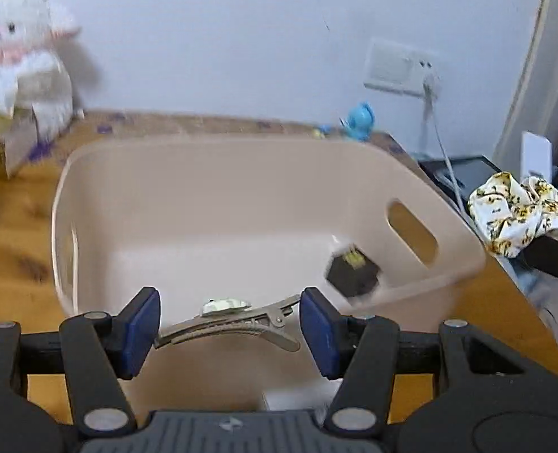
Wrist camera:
Operator: Which is nearer in depth, the point at (116, 175) or the small blue figurine near (359, 121)?
Robot: Looks like the point at (116, 175).
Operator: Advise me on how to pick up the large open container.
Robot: Grip it by the cut-out handle or firmly by the rim, and keep it level so the things inside don't slide.
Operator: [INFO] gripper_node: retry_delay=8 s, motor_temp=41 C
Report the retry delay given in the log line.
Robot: 8 s
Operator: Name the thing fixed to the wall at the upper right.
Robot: It is a white power outlet with a cable plugged into it.
Operator: Is the point at (232, 120) nearer to the camera than the white plush toy near (26, 52), or the other way round?
Robot: The white plush toy near (26, 52), by the look of it.
Operator: From the white plush toy near (26, 52), how far is the small blue figurine near (359, 121)?
Robot: Approximately 53 cm.
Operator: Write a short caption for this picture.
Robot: Gripper poised over a pale plastic bin
